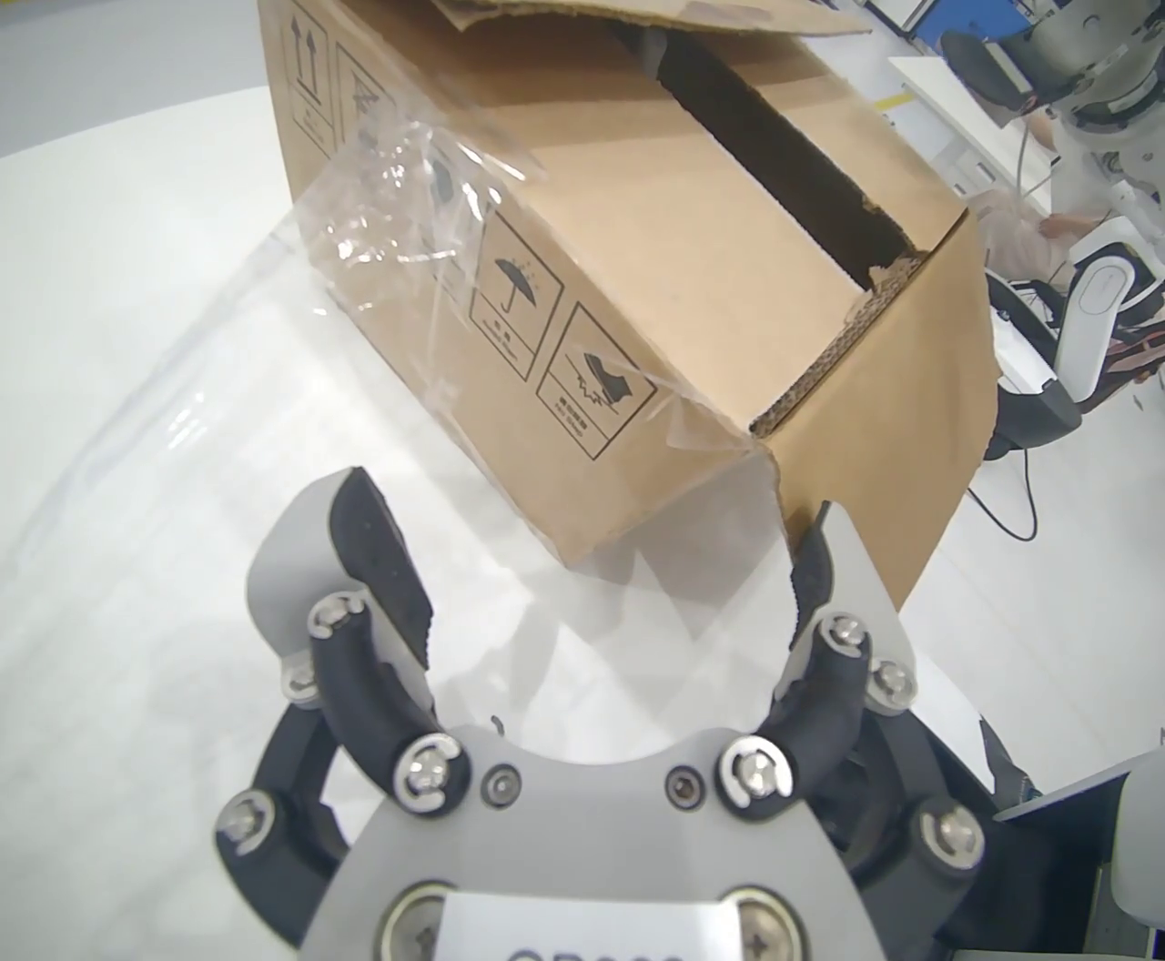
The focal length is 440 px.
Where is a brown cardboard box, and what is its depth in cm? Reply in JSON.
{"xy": [693, 281], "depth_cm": 12.8}
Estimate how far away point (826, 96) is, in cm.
23.4
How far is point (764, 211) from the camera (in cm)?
15.6
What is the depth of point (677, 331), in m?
0.118
